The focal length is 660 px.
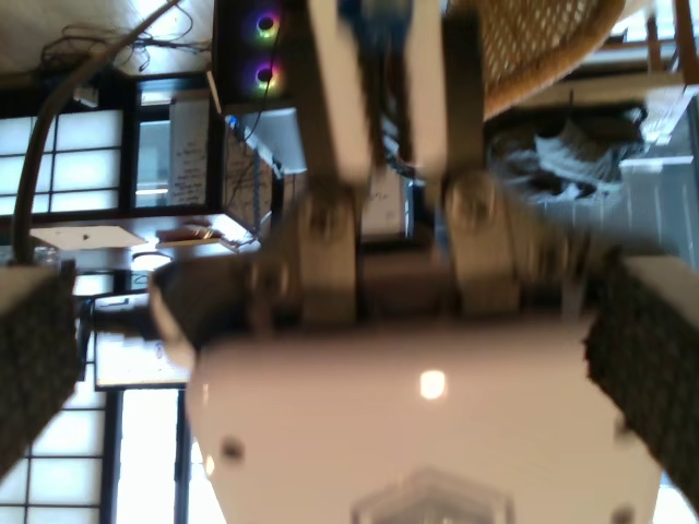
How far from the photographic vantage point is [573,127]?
5.893 ft

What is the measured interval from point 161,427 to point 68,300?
2.66 m

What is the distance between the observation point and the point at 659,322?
4.51 inches

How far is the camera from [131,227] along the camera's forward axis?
1.84 meters

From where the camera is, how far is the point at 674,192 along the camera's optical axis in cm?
310.7

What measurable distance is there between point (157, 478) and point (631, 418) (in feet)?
8.95

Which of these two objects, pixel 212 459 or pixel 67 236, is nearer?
pixel 212 459

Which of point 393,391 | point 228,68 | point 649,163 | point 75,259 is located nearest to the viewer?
point 393,391

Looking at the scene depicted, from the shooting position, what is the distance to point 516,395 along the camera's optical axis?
13.3cm

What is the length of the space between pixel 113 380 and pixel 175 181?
844 millimetres

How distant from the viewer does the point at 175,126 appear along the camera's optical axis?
105.76 inches

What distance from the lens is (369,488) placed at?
13.7cm

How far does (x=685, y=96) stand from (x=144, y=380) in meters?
1.84

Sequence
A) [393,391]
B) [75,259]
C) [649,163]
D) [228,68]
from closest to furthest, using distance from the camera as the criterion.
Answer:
[393,391], [228,68], [75,259], [649,163]

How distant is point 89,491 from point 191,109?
1560 mm

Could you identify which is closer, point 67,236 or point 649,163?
point 67,236

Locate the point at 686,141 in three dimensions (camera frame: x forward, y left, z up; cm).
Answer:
(313.8, -158.7, 58.4)

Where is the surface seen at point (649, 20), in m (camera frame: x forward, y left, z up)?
(2.197, -0.990, 0.806)

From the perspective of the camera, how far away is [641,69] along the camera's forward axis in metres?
2.16

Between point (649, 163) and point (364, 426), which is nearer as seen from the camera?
point (364, 426)

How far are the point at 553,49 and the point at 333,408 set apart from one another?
3.727 ft

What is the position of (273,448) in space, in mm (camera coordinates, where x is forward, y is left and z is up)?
(135, 15, -37)

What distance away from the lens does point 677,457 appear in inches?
4.27
